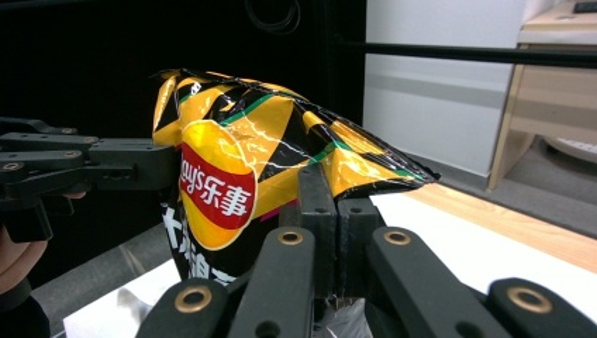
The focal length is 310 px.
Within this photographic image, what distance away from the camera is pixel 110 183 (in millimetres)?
159

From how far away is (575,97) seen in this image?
43.84 inches

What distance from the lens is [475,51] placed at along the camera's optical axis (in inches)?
39.26

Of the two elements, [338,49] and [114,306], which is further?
[338,49]

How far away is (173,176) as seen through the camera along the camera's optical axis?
0.562 feet

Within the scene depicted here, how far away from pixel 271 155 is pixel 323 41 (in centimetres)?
139.3

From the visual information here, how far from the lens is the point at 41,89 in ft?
3.073

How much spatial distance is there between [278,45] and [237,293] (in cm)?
149.8

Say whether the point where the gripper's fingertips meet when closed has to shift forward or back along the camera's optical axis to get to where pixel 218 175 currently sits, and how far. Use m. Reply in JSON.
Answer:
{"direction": "forward", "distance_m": 0.021}

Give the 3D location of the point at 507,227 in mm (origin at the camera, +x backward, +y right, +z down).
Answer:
(-461, 318, 89)

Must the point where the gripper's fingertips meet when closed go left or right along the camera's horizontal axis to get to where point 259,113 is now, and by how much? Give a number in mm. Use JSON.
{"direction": "left", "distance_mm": 27}

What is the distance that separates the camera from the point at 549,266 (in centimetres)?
37.7

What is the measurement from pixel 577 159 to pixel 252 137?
206.2cm

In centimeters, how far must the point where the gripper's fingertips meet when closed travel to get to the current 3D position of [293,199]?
1.4

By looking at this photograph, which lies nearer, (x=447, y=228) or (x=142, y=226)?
(x=447, y=228)

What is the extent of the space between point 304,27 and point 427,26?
0.543m

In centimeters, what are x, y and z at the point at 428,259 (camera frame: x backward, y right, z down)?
(-6.3, 2.7, 1.9)

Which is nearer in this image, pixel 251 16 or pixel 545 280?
pixel 545 280

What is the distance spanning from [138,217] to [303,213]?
143.8 centimetres

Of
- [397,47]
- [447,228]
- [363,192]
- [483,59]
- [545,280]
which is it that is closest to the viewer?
[363,192]

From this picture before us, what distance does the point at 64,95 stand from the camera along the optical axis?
974 millimetres

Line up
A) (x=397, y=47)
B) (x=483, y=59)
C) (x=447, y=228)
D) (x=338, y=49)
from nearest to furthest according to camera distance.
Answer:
1. (x=447, y=228)
2. (x=483, y=59)
3. (x=397, y=47)
4. (x=338, y=49)

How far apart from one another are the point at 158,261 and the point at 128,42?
2.737 ft

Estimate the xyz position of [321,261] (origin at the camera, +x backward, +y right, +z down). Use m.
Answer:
(-0.078, 0.006, 0.024)

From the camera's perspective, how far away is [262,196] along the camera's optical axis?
121mm

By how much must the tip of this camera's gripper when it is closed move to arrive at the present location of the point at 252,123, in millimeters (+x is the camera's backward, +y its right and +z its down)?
(-31, -30, -28)

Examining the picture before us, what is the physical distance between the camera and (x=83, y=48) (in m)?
0.969
